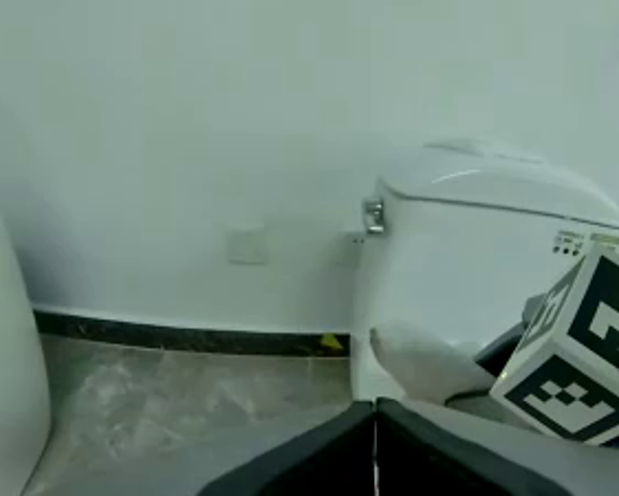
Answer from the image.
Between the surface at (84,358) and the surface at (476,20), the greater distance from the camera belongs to the surface at (84,358).
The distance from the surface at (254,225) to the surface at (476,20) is six hundred four millimetres.
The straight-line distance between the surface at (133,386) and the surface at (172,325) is one hundred eighty-seven millimetres.
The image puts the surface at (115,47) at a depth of five hundred thirty-one millimetres.
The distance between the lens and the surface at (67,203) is six hundred ninety millimetres.
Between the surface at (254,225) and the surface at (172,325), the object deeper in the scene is the surface at (172,325).
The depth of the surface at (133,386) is seven hundred eighty-three millimetres.
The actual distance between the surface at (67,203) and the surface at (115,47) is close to three hundred sixty-three millimetres.
